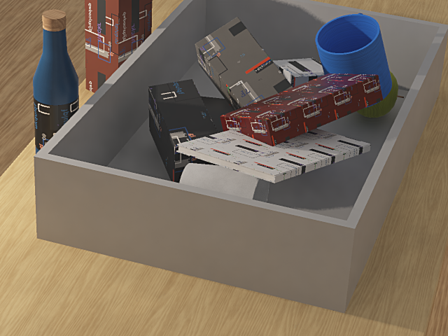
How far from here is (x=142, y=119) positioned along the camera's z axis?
1.822 m

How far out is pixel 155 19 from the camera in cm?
214.9

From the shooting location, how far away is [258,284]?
1489 mm

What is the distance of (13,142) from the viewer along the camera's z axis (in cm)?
353.0

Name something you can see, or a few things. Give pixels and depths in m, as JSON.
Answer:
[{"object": "box", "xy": [178, 123], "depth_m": 1.658}, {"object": "mug", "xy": [351, 40], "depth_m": 1.811}]

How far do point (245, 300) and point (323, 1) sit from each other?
912 mm

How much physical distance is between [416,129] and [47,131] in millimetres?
523

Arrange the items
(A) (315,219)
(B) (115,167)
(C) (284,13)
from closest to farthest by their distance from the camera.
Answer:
(A) (315,219) → (B) (115,167) → (C) (284,13)

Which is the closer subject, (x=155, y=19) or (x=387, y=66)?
(x=387, y=66)

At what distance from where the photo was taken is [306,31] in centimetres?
196.6

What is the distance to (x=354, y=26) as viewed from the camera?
179.4cm

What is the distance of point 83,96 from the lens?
1.899 metres

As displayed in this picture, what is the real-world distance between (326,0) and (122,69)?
65.1cm

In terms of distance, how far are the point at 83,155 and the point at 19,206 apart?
10.7 centimetres

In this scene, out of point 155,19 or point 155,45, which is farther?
point 155,19

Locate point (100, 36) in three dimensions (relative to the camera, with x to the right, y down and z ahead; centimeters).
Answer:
(-18.3, -19.5, 185.0)

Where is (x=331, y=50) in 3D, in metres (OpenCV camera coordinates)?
(0.156, -0.170, 1.809)

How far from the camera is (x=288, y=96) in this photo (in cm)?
165.2
